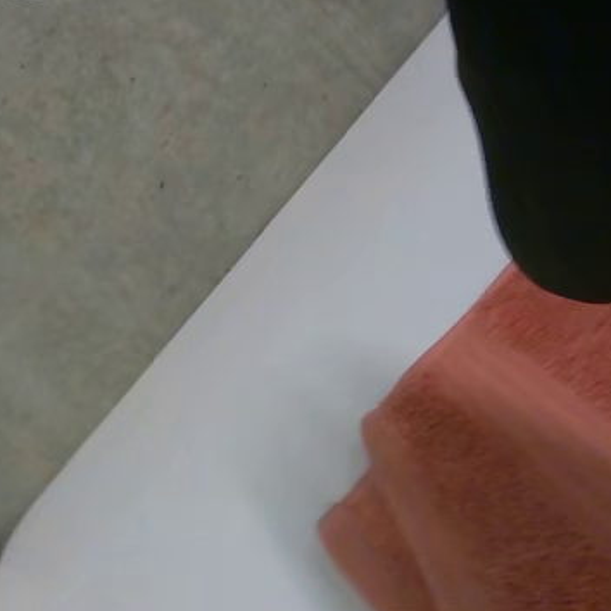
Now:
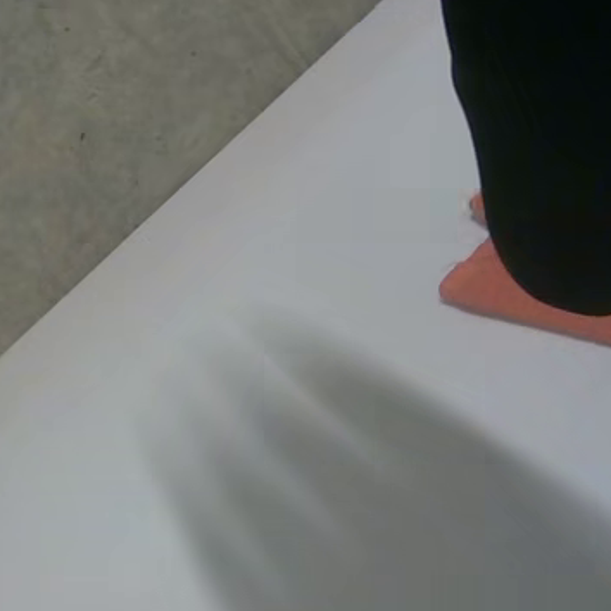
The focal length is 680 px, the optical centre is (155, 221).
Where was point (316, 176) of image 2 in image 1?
[429, 203]
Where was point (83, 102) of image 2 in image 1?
[158, 150]
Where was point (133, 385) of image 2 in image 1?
[266, 452]
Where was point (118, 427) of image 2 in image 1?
[259, 501]
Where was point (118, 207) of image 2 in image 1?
[205, 253]
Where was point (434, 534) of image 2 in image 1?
out of view
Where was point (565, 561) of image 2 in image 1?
out of view
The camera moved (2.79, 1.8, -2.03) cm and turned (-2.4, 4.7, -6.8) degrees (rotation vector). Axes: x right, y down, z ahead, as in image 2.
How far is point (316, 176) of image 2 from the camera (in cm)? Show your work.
Same point in image 1: (429, 203)
Lens distortion: small
Without the rotation = (429, 203) rotated by (2.4, -4.7, 6.8) degrees = (368, 204)
Shift in x = 368 − 316 = 52 px
Pixels from centre = 368 − 155 = 213 px
Depth = (focal length × move right − pixels from centre × move ahead) / shift = (680 × 2.79 − 213 × (-2.03)) / 52 = (1897.2 − (-432.39)) / 52 = 2329.59 / 52 = 44.8 cm
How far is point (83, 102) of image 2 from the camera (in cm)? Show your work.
Same point in image 1: (158, 150)
Lens distortion: small
Without the rotation = (158, 150) rotated by (2.4, -4.7, 6.8) degrees = (112, 118)
Shift in x = 112 − 83 = 29 px
Pixels from centre = 112 − 155 = -43 px
Depth = (focal length × move right − pixels from centre × move ahead) / shift = (680 × 2.79 − (-43) × (-2.03)) / 29 = (1897.2 − 87.29) / 29 = 1809.91 / 29 = 62.4 cm
